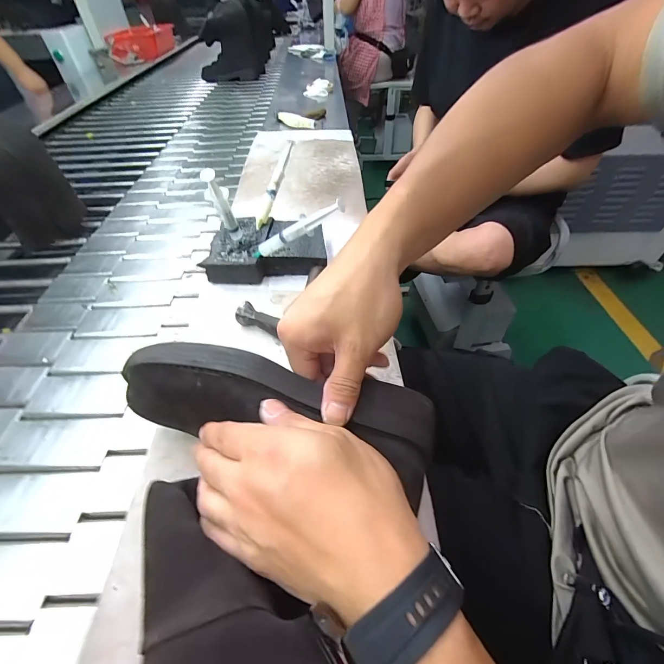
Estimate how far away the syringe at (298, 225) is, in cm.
41.7
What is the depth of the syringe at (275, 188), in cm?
51.3
